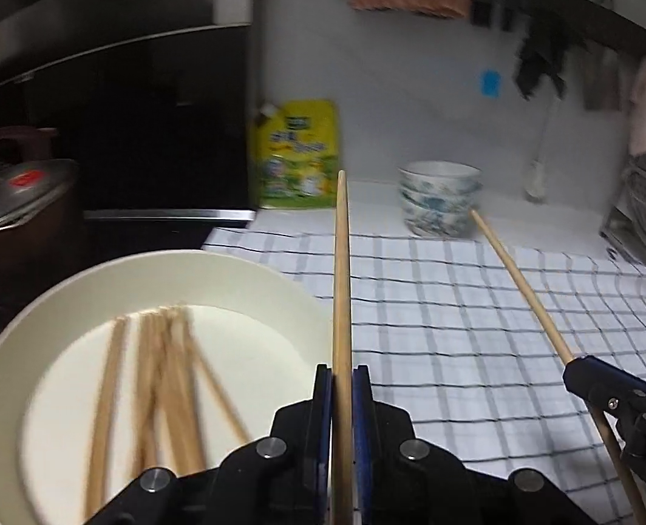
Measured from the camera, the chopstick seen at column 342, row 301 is 0.147 meters away.
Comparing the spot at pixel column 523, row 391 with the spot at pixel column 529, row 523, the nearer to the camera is the spot at pixel column 529, row 523.
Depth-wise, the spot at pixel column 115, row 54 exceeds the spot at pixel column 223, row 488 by 0.372 meters.
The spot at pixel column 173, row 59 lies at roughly 0.442 meters from the camera.
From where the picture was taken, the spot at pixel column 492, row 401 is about 0.286 meters away.
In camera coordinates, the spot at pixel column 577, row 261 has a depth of 0.443 meters.
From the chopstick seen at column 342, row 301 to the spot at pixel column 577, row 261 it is 0.462 meters.
